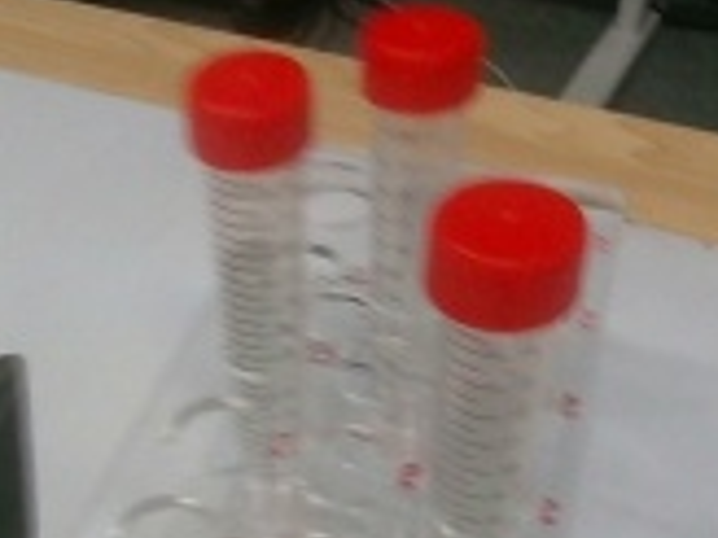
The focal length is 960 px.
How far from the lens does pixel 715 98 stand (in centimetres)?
155.2

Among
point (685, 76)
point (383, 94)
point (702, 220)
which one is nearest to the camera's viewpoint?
point (383, 94)

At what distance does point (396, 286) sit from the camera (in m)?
0.19

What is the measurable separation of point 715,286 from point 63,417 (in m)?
0.20

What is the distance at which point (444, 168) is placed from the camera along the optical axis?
175mm

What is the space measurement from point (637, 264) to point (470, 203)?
20.2 cm

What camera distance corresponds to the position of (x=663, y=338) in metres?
0.29

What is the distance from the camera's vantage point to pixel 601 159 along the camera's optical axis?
39.2 cm

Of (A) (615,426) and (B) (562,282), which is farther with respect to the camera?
(A) (615,426)

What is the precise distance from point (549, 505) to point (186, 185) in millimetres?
178

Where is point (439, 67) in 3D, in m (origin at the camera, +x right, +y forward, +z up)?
(0.013, 0.160, 0.032)

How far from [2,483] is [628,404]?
218 millimetres

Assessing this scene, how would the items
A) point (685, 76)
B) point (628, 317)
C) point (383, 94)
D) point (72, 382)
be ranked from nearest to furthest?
point (383, 94) < point (72, 382) < point (628, 317) < point (685, 76)

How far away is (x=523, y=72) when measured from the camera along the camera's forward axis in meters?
1.63

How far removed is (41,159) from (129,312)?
9.8cm

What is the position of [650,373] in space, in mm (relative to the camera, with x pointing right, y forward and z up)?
(83, 278, -31)

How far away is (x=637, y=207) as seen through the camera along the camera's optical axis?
1.209 ft

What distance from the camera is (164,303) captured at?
30.1 centimetres

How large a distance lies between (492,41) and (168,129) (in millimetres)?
1405

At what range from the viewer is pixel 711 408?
0.879 feet

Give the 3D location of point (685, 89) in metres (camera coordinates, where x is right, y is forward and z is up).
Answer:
(0.510, 1.577, 0.279)

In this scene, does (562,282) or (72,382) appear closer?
(562,282)

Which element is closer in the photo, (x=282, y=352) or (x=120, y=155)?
(x=282, y=352)
